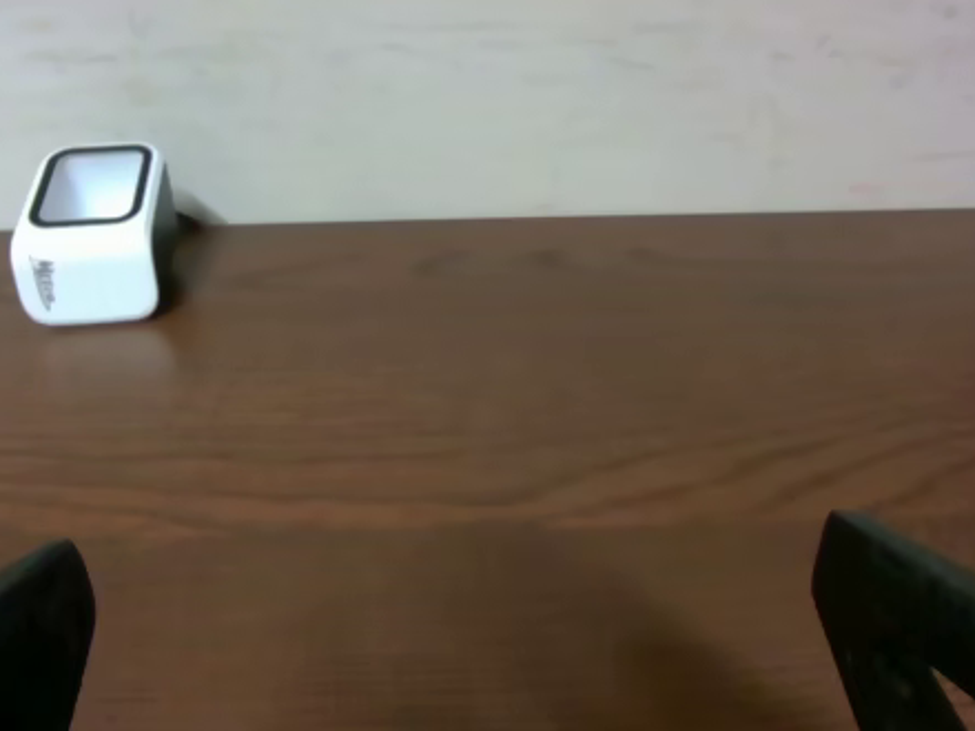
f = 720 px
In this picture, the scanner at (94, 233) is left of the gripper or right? Left
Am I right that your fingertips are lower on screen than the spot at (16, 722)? No
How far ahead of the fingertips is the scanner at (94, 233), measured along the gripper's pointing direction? 0.362 metres
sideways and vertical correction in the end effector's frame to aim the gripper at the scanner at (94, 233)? Left 0.217 metres, down 0.061 metres
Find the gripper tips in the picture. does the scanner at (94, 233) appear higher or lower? Higher
